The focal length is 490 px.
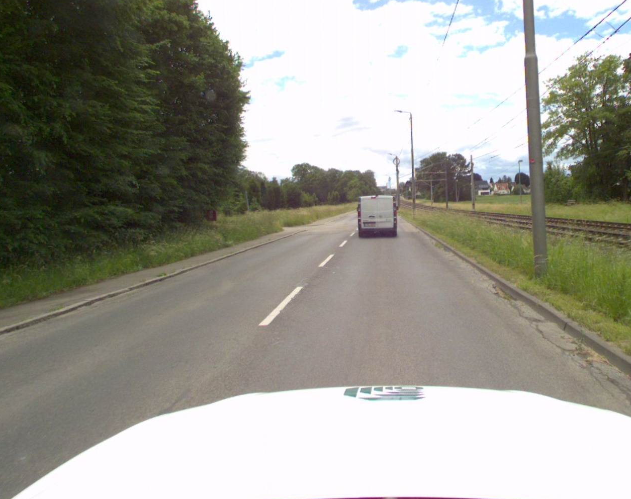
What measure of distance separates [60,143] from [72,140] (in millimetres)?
396

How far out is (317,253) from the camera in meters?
16.3

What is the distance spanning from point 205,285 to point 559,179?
5643 cm

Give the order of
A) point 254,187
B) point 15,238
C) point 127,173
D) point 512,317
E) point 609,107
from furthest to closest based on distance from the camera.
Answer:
point 254,187 → point 609,107 → point 127,173 → point 15,238 → point 512,317

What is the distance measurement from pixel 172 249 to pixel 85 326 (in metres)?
9.66

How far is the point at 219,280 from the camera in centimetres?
1148

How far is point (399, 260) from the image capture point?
13113mm

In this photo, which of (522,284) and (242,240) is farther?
(242,240)

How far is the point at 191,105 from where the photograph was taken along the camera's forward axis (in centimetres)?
2603

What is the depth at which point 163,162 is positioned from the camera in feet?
68.0

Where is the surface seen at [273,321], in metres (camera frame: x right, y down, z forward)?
(-0.51, 0.94, 6.85)

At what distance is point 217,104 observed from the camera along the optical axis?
25.5 meters

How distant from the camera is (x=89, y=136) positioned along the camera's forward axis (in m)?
15.6

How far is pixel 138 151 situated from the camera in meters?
17.3

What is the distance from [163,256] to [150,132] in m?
6.23

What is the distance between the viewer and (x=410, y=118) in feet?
128

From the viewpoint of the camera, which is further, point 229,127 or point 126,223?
point 229,127

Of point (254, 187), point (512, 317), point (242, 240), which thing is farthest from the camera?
point (254, 187)

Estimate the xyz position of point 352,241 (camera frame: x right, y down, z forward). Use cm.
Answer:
(168, -38, 2077)

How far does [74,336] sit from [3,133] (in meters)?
7.63

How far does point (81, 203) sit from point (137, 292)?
6.00m

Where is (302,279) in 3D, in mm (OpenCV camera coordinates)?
(-195, 593, 10461)

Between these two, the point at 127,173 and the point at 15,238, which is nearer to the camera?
the point at 15,238
